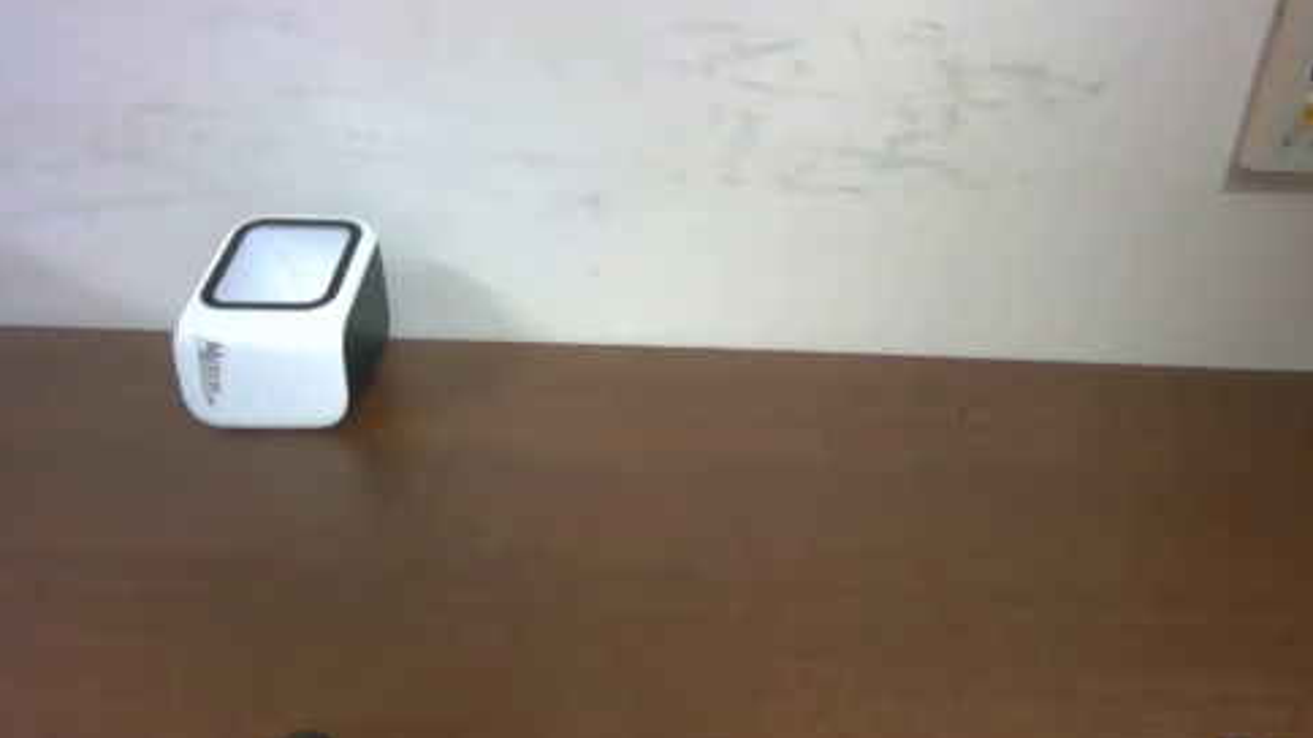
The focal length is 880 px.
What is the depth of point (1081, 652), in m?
0.365
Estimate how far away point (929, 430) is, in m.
0.531
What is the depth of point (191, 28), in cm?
51.9
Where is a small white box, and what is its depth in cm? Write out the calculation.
Pixel: (280, 329)
Opposite edges: (180, 322), (389, 322)
Apparent size = 389 - 180 = 209 px
True size ≈ 11.4 cm
Depth = focal length * true size / apparent size = 880 * 11.4 / 209 = 48.0 cm
